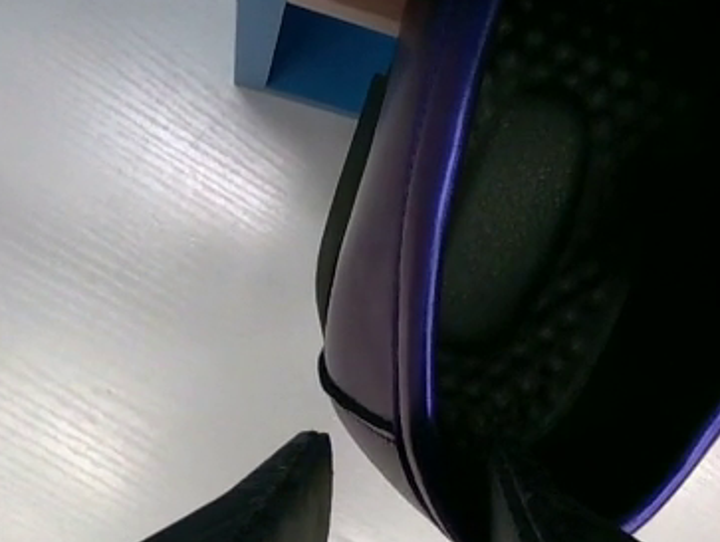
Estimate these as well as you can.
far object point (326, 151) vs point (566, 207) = point (326, 151)
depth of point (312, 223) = 32.9 centimeters
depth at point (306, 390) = 33.1 centimeters
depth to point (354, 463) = 33.5 centimeters
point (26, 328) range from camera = 31.3 centimeters
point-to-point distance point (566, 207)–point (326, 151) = 15.6 centimeters
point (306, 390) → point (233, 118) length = 11.4 centimeters
